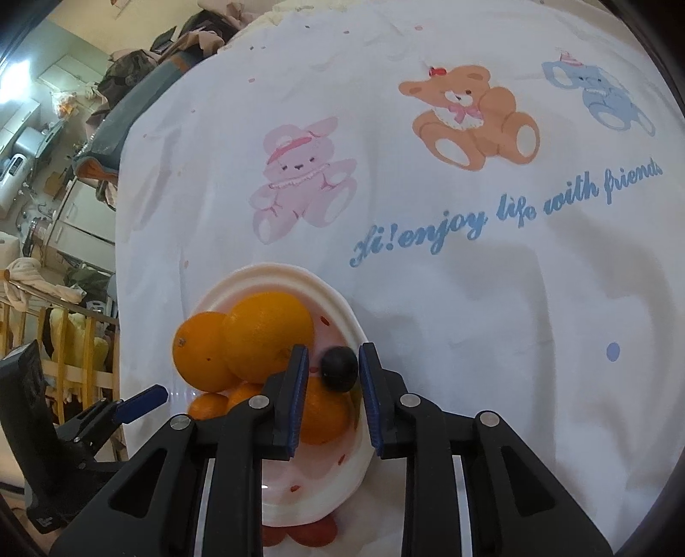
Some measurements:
Of the pair the plate at (317, 479) and the point at (203, 258), the one farther out is the point at (203, 258).
From the lens, the point at (218, 408) is about 16.7 cm away.
Seen from the camera, the dark grape at (339, 369) lies at a depth of 12.4 cm.
Looking through the camera, the white cloth at (470, 279) is about 13.3 cm away.
